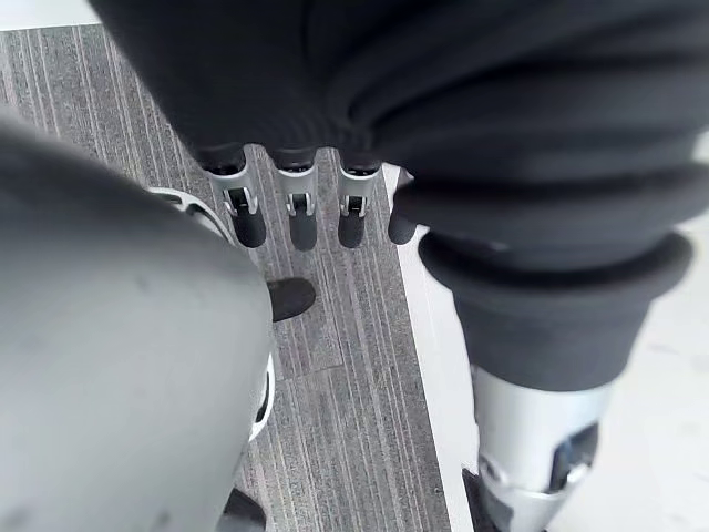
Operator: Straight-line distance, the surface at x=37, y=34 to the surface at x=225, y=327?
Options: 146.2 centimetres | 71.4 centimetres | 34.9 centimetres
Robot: 71.4 centimetres
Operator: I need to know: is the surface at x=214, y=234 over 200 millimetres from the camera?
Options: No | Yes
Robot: No
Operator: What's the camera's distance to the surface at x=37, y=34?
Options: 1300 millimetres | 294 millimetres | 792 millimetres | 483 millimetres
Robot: 483 millimetres
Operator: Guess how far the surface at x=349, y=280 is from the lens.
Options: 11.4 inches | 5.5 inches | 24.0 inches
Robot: 24.0 inches
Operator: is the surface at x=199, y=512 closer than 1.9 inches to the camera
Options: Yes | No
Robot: No
